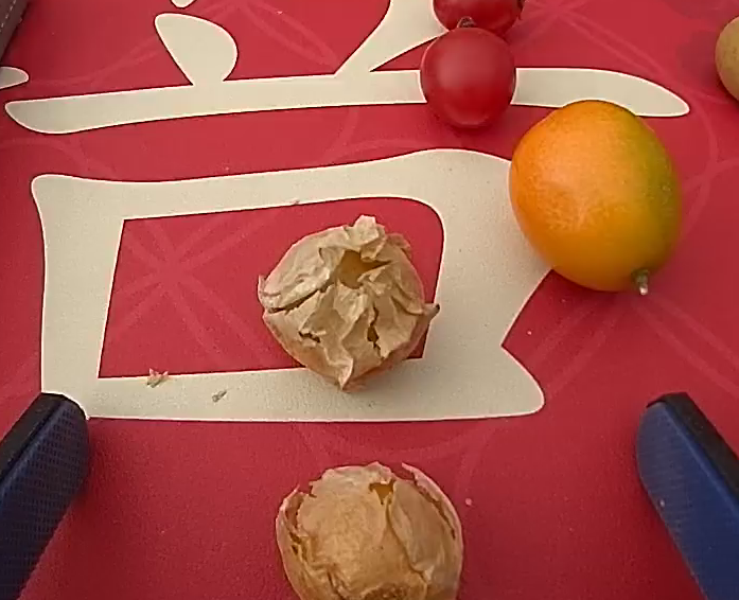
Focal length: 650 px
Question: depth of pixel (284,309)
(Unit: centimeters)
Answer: Somewhere near 10.3 cm.

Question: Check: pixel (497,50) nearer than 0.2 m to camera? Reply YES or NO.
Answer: YES

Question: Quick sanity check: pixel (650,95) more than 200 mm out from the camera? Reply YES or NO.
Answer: NO

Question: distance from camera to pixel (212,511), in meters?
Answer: It's roughly 0.110 m from the lens.

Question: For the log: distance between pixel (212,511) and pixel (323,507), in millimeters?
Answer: Just about 28 mm.

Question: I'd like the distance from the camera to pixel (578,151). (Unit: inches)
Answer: 4.4 in, roughly.

